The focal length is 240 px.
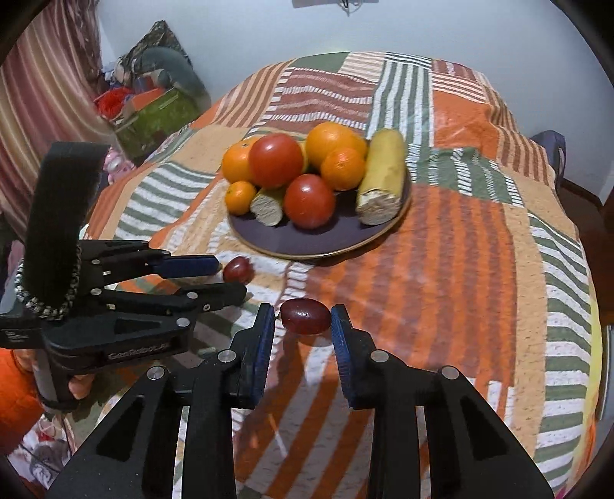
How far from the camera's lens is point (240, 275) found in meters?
0.186

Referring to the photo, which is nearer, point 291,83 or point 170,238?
point 170,238

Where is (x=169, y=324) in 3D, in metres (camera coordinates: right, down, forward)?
(-0.064, 0.034, 0.099)

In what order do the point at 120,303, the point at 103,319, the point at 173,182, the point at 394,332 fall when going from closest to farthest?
the point at 103,319 → the point at 120,303 → the point at 394,332 → the point at 173,182

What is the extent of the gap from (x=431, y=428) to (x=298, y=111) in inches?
17.32

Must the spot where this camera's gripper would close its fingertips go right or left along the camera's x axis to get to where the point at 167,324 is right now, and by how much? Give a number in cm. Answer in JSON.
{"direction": "left", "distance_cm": 6.5}

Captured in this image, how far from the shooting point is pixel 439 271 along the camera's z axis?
0.157 metres

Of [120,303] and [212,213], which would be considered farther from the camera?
[212,213]

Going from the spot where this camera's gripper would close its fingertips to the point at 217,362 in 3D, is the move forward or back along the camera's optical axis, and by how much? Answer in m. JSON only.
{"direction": "back", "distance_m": 0.056}

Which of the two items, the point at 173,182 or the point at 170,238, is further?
the point at 173,182

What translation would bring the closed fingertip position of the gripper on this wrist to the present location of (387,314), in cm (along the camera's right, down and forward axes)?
(5.6, 0.3, 1.4)

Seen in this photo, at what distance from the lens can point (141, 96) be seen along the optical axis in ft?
3.011

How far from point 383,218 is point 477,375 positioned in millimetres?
139

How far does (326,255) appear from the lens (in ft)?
0.581

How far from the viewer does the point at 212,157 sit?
14.11 inches

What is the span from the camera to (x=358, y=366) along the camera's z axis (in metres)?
0.073

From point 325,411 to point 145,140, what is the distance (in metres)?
1.609

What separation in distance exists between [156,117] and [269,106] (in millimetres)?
1164

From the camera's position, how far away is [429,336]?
0.128m

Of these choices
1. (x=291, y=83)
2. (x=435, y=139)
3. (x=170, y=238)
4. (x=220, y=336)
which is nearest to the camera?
(x=220, y=336)

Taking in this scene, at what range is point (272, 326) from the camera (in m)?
0.111

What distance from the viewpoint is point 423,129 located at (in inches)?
11.45

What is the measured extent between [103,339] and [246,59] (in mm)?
1503

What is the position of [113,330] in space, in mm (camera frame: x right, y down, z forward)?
(-85, 35, 79)

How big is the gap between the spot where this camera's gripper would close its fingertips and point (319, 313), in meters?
0.014

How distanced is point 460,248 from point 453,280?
0.032 metres

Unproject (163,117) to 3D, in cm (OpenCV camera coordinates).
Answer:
(-82.9, -83.4, 109.4)
